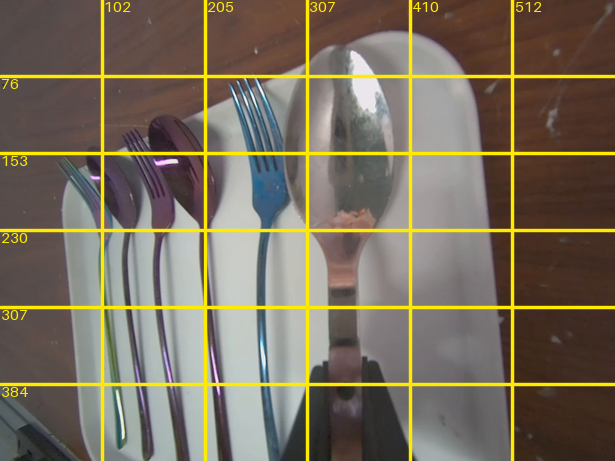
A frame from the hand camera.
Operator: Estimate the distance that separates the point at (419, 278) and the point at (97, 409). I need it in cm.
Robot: 29.3
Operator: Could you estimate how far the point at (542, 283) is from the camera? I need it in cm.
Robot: 7.7
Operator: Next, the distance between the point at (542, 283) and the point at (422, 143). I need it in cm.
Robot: 6.0
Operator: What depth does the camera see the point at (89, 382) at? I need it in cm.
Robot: 24.0
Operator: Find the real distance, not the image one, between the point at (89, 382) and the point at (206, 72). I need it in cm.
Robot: 25.5
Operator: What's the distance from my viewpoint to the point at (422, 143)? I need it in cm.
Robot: 9.4
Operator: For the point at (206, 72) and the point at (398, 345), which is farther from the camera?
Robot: point at (206, 72)
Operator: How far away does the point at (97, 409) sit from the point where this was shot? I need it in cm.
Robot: 24.1
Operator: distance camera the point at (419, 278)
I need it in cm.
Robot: 9.7
